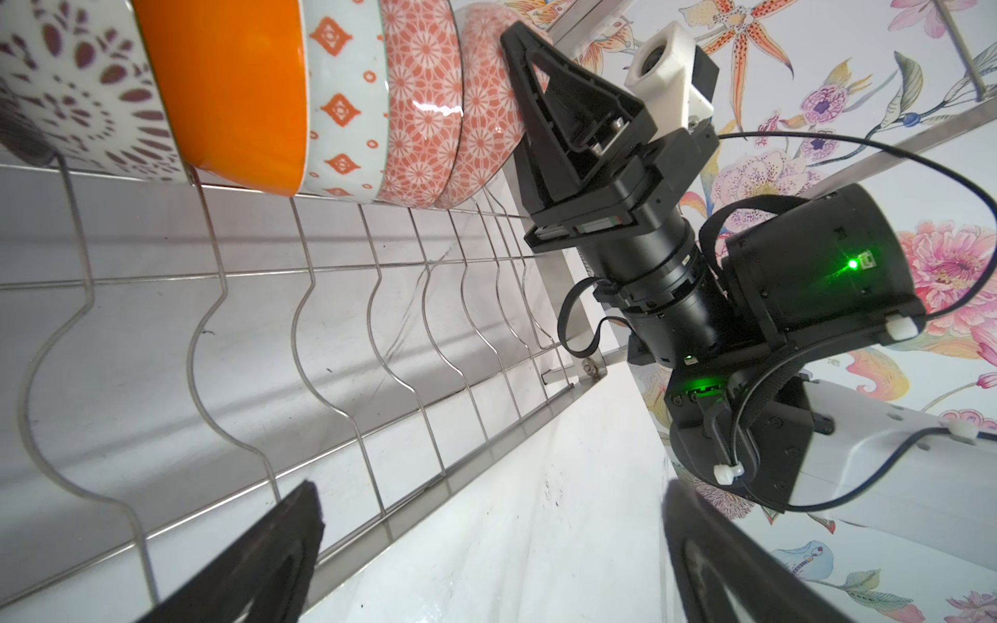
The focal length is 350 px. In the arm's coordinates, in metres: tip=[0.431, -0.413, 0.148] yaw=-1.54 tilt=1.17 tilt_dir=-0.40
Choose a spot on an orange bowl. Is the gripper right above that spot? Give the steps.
Orange bowl: pixel (226, 48)
Going straight down, the gripper lands at: (300, 514)
Gap right in the picture ≈ -0.093 m
Gap up in the picture ≈ 0.115 m
Picture right, in the arm's axes = (cos(yaw), sin(yaw)) = (cos(-1.54), sin(-1.54)) = (0.031, -1.000)
Picture up, in the arm's axes = (-sin(yaw), cos(yaw)) = (1.000, 0.031)
Move = gap right × picture right + gap up × picture up = -0.093 × (0.031, -1.000) + 0.115 × (1.000, 0.031) = (0.112, 0.097) m
New position = tip + move = (0.431, -0.413) + (0.112, 0.097) = (0.543, -0.316) m
Distance to move = √(0.112² + 0.097²) = 0.148 m
Lined up (within 0.02 m)? 0.148 ≥ 0.02, so no
